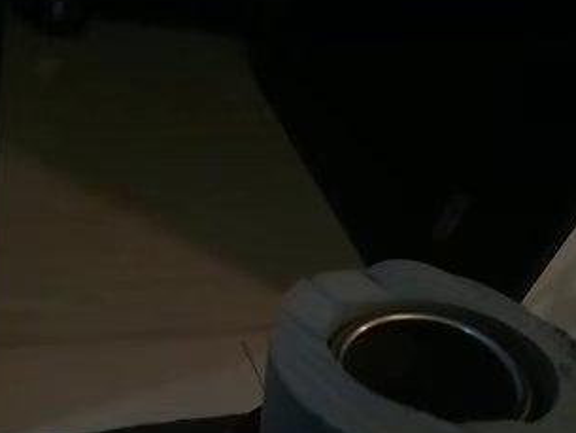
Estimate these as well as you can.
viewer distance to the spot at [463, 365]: 7 centimetres
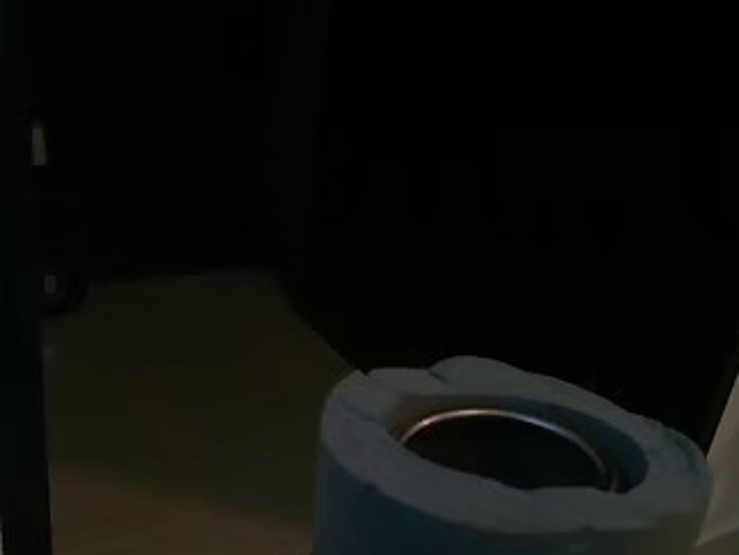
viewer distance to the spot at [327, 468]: 6 centimetres
